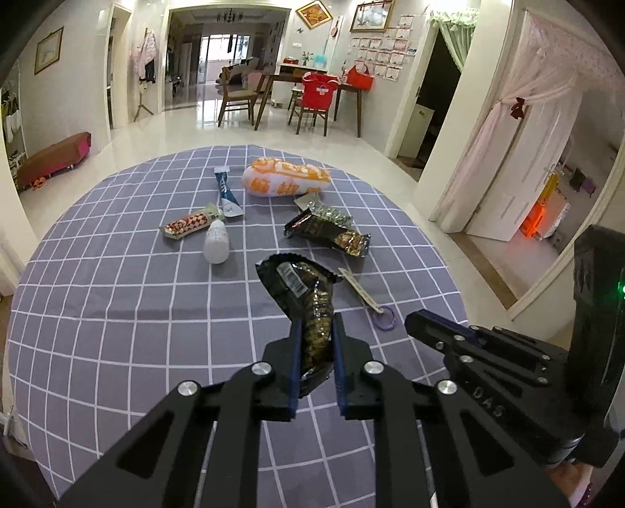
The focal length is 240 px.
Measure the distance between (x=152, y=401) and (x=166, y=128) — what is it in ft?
11.089

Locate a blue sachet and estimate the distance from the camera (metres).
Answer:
(227,192), 0.271 metres

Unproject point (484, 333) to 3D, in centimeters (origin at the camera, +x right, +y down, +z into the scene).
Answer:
(12.8, 5.5, 14.2)

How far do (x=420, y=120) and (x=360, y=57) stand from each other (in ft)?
4.336

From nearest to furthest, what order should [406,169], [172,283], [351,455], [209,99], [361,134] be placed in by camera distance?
[351,455]
[172,283]
[406,169]
[361,134]
[209,99]

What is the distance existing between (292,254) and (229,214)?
0.497ft

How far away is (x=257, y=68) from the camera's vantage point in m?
3.599

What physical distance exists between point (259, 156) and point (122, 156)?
8.107 ft

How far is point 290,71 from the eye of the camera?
309.7 centimetres

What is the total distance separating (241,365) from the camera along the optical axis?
0.158 metres

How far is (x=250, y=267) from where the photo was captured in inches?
8.36

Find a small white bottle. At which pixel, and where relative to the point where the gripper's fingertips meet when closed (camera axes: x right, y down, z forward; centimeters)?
(216, 242), offset (-8.5, -5.0, 6.6)

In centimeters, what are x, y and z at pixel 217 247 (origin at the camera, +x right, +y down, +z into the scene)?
(-8.5, -1.2, 19.8)

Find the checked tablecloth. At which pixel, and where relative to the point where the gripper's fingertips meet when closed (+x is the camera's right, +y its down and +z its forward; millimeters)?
(117, 293), offset (-183, -4, 36)

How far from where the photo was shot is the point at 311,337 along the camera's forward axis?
0.345 ft

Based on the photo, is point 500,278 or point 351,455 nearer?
point 351,455

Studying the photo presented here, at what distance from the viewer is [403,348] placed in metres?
0.185

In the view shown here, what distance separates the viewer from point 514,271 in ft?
5.176

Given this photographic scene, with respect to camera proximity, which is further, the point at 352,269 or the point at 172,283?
the point at 352,269

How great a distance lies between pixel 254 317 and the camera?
182mm

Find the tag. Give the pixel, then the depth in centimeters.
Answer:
(358, 289), 21.4 centimeters
